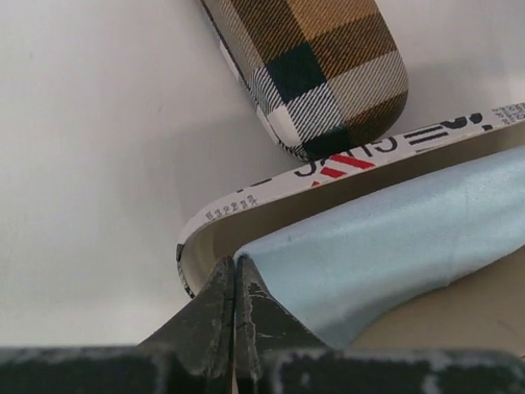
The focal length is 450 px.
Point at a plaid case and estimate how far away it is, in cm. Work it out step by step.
Location: (307, 44)
Opposite edges: (234, 73), (375, 3)
Size in pixels = sqrt((375 - 234)^2 + (73 - 3)^2) = 157 px
Physical size ≈ 6.2 cm
Depth = focal length * physical size / size in pixels = 450 * 6.2 / 157 = 17.8 cm
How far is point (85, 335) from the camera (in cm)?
19.3
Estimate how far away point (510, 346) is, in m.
0.155
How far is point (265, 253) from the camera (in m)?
0.150
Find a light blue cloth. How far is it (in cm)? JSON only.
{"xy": [402, 240], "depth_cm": 16.0}
